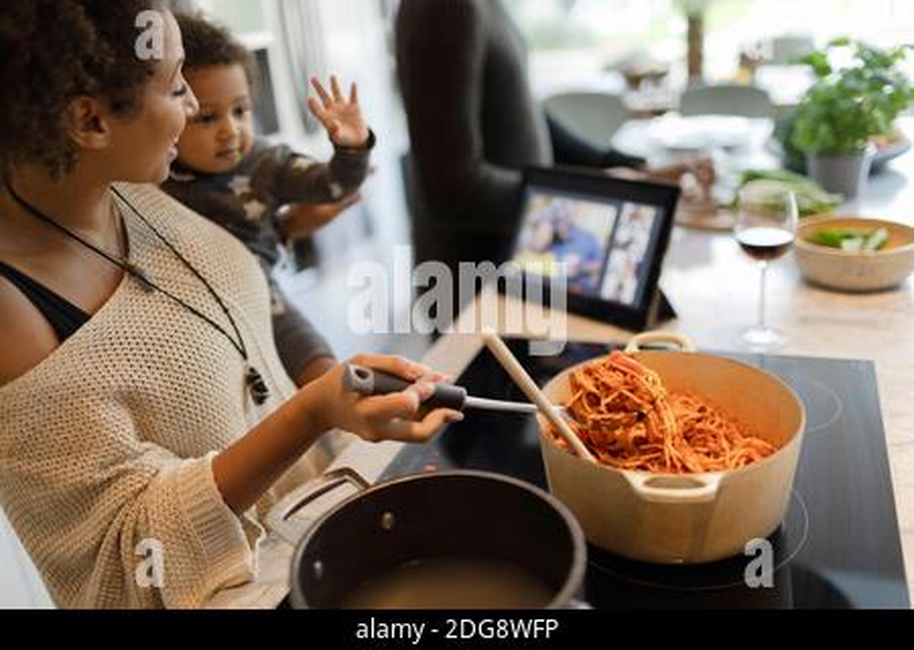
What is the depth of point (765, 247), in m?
1.283
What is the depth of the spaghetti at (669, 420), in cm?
82.7
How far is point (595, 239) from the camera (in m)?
1.329
